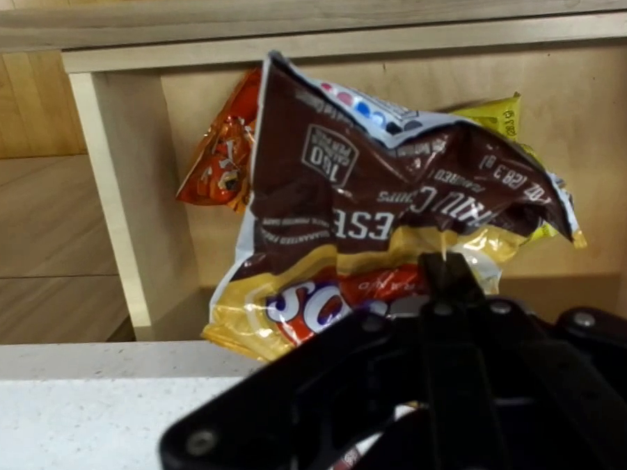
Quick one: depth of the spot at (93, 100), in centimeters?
29.7 centimeters

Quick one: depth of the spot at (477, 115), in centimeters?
32.3 centimeters

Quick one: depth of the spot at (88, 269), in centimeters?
51.4 centimeters

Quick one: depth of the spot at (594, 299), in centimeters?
39.2 centimeters

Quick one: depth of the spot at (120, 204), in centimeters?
32.0 centimeters

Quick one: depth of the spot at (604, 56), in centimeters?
32.9 centimeters

